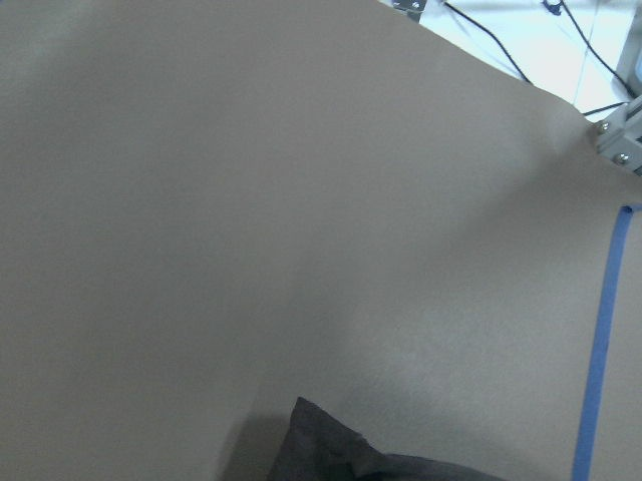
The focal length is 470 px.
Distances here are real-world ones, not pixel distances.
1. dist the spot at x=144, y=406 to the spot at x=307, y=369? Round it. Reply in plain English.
Around 0.07 meters.
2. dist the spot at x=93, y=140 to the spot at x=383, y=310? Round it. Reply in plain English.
Around 0.17 meters.
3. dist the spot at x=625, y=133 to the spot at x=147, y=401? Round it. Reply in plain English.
Around 0.33 meters.
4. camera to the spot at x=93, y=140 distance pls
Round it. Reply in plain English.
About 0.24 meters.
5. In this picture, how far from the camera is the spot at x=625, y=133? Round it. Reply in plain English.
0.31 meters, roughly.
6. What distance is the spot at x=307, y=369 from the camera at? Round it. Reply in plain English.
It's roughly 0.22 meters from the lens.
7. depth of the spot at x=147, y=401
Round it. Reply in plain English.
I'd say 0.20 meters.
